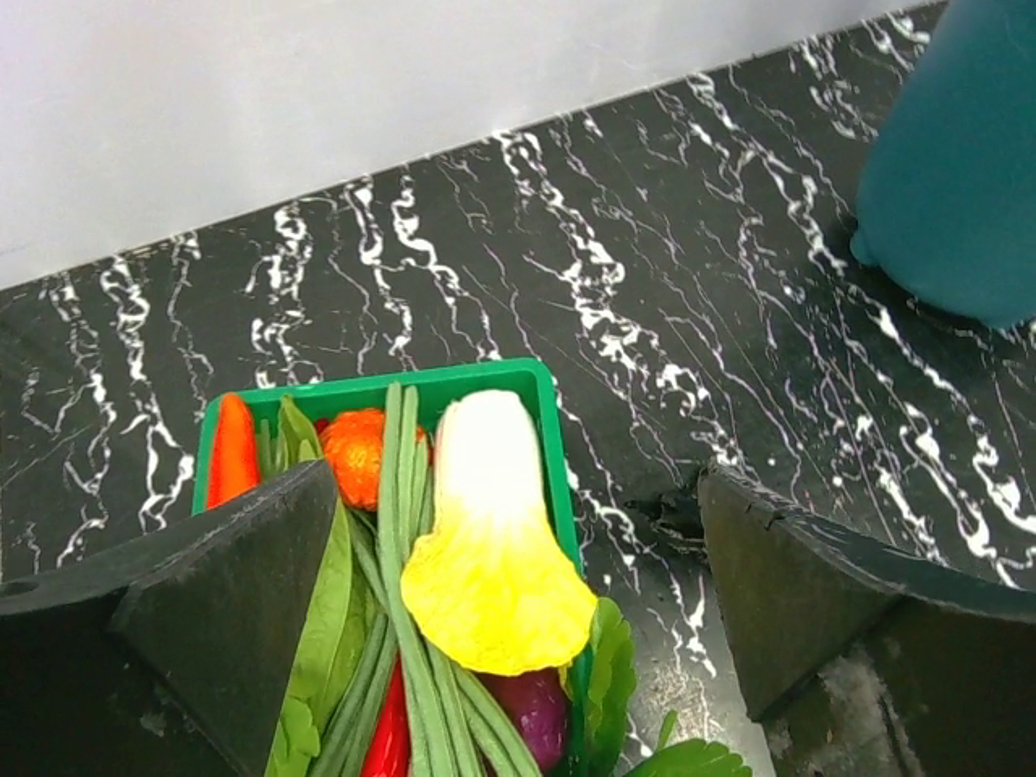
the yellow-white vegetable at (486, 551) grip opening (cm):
9
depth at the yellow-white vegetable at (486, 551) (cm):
36
